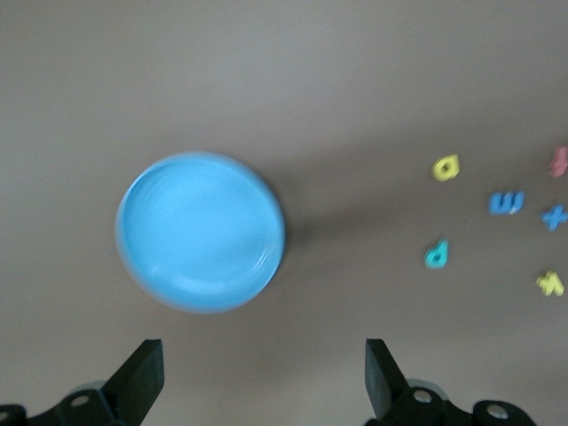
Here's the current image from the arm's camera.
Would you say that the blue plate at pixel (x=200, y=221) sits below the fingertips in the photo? no
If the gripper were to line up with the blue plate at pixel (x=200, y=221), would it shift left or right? left
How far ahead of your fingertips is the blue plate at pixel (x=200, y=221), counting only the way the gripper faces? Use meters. 0.263 m
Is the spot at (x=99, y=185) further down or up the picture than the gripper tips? up
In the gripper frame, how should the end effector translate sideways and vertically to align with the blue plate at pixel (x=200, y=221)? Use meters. left 0.097 m and up 0.034 m
